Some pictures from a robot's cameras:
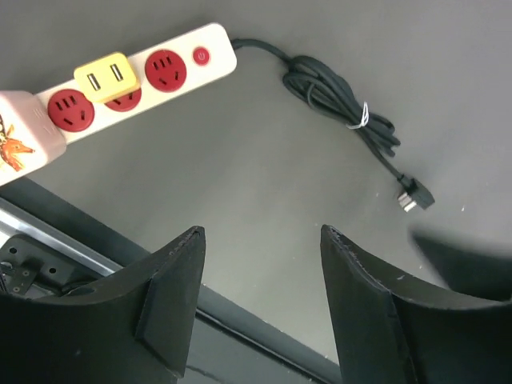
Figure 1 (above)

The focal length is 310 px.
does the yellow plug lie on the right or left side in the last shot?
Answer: left
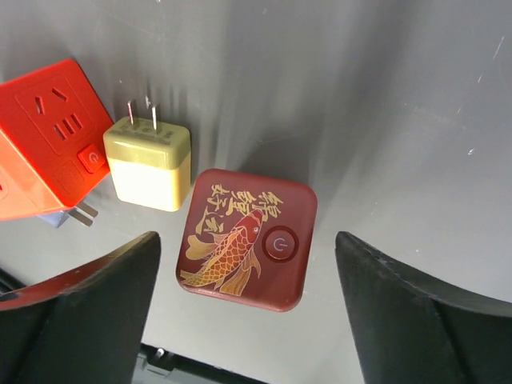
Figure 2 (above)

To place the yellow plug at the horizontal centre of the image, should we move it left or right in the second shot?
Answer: right
